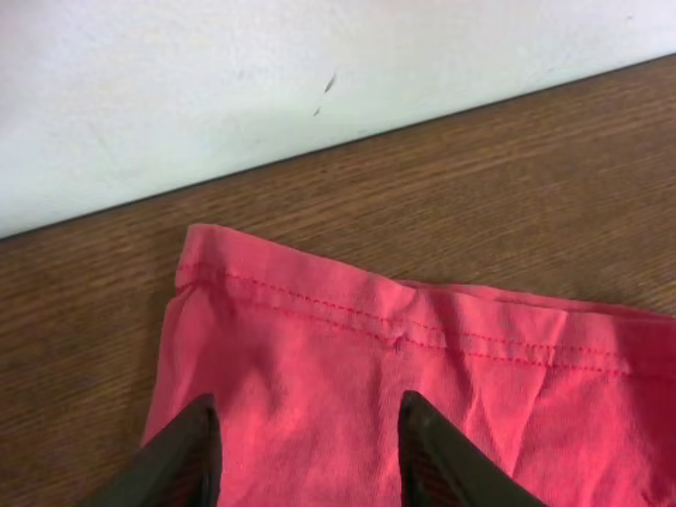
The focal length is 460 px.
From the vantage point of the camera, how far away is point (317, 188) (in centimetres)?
15.9

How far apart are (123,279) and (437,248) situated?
0.103m

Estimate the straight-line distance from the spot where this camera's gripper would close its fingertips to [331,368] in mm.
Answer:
46

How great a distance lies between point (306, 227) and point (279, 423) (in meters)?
0.063

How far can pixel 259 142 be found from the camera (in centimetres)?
14.6

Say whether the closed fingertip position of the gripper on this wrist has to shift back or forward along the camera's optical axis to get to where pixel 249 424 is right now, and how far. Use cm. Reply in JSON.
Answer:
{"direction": "forward", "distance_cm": 3.6}

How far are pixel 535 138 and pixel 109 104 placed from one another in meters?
0.151

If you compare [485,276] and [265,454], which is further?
[485,276]

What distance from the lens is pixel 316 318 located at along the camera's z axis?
144 millimetres

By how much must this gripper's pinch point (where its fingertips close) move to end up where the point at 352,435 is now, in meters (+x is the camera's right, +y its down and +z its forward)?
(0.011, 0.020, 0.041)

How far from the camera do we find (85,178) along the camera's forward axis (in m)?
0.127

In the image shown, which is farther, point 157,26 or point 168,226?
point 168,226

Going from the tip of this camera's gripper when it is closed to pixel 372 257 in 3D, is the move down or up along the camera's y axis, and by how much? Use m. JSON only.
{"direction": "up", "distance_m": 0.033}

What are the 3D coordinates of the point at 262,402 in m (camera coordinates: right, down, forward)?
(-0.022, 0.044, 0.134)

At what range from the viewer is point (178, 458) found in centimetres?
6.7

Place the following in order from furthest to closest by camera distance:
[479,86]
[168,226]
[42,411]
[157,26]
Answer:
[479,86]
[168,226]
[42,411]
[157,26]

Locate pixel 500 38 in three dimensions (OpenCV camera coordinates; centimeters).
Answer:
(5.1, -6.7, 14.5)

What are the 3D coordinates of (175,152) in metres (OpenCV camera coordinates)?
(-0.048, -0.030, 0.133)

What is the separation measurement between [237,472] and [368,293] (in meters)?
0.065

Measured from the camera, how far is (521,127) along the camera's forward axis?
181 millimetres

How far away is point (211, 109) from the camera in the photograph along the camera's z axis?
12.1 cm

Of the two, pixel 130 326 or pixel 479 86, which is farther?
pixel 479 86

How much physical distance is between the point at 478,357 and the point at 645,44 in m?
0.146

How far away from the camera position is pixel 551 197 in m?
0.173

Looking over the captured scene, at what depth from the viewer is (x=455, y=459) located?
66 mm

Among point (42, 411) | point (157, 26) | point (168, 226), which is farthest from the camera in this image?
point (168, 226)

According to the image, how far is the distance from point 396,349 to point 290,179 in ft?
0.221
